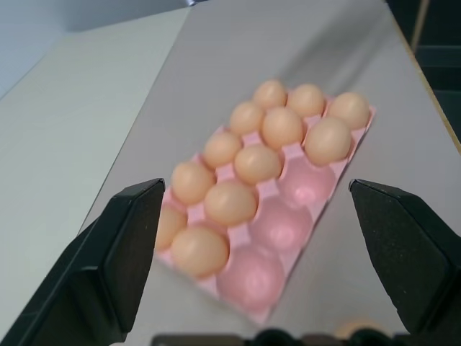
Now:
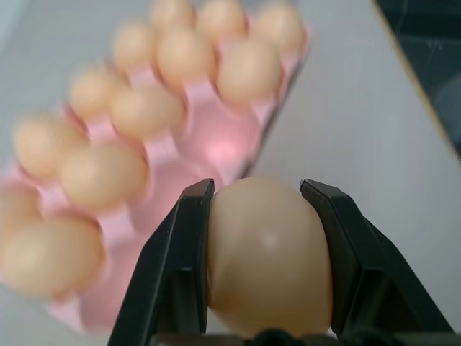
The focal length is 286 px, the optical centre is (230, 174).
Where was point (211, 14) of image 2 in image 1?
[300, 97]
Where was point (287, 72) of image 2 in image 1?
[356, 141]
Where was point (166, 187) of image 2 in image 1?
[268, 215]
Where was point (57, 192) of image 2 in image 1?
[200, 212]
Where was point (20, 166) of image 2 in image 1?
[174, 194]
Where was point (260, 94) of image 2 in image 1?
[336, 156]
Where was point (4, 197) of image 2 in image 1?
[165, 212]
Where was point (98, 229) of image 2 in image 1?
[224, 239]
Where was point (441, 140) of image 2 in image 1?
out of view
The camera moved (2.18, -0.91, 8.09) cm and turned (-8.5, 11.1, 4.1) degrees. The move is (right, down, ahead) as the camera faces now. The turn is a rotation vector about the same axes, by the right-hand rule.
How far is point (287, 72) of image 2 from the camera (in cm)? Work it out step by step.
Match in image 1: (356, 141)
Lens distortion: small
With the camera's turn undone = (356, 141) rotated by (8.5, -11.1, -4.1) degrees = (293, 94)
Disparity in y = 94 - 72 = 22 px
Pixels from centre = 94 - 174 = -80 px
Depth = (focal length * move down - pixels from centre * move ahead) / disparity = (286 * (-0.91) - (-80) * 8.09) / 22 = (-260.26 - (-647.2)) / 22 = 386.94 / 22 = 17.6 cm
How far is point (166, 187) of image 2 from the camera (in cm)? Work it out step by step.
Match in image 1: (268, 215)
Lens distortion: small
With the camera's turn undone = (268, 215) rotated by (8.5, -11.1, -4.1) degrees = (213, 171)
Disparity in x = 213 - 166 = 47 px
Pixels from centre = 213 - 230 = -17 px
Depth = (focal length * move right - pixels from centre * move ahead) / disparity = (286 * 2.18 - (-17) * 8.09) / 47 = (623.48 - (-137.53)) / 47 = 761.01 / 47 = 16.2 cm
